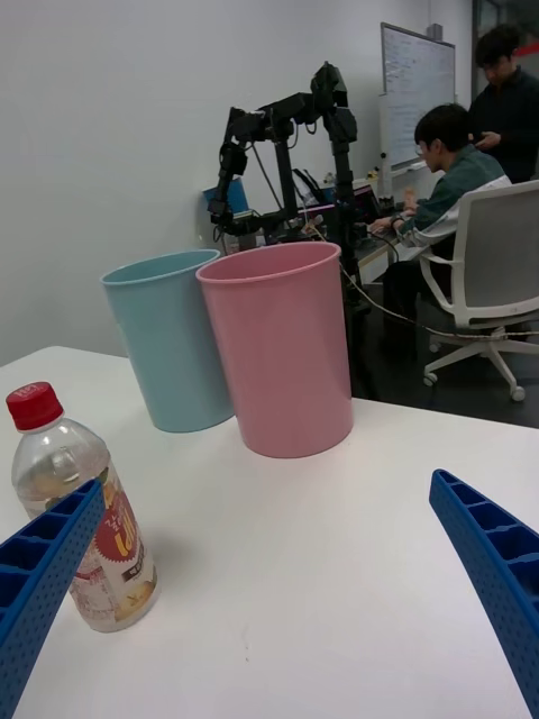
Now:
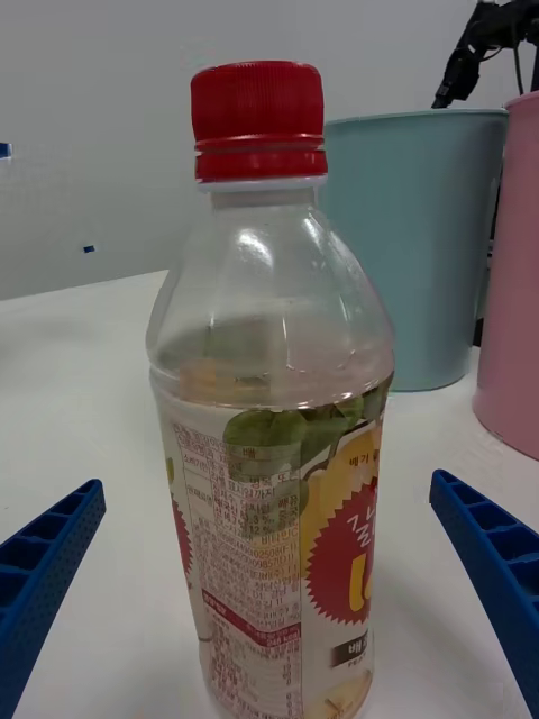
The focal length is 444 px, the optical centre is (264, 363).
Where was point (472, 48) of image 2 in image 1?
[235, 141]
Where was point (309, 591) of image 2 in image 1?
[99, 553]
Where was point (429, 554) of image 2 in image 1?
[197, 525]
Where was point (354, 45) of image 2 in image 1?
[159, 109]
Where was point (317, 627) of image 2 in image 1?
[109, 566]
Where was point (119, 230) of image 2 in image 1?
out of view
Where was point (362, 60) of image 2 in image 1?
[169, 120]
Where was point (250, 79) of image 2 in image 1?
[25, 401]
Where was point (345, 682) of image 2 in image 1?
[134, 587]
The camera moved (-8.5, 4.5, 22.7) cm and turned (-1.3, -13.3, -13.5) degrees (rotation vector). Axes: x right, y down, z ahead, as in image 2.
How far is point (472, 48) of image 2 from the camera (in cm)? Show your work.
Same point in image 1: (235, 141)
Lens distortion: too large to triangulate
Depth by eye ≈ 82.2 cm
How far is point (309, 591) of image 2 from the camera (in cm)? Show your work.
Same point in image 1: (99, 553)
Lens distortion: small
With the camera's turn undone = (99, 553) rotated by (1.3, 13.3, 13.5) degrees = (174, 501)
Disparity in x = 174 - 309 = -135 px
Pixels from centre = 174 - 264 = -90 px
Depth = (focal length · move right - pixels from centre · move ahead) / disparity = (444 · (-8.5) - (-90) · 22.7) / (-135) = (-3774 - (-2043)) / (-135) = -1731 / (-135) = 12.8 cm
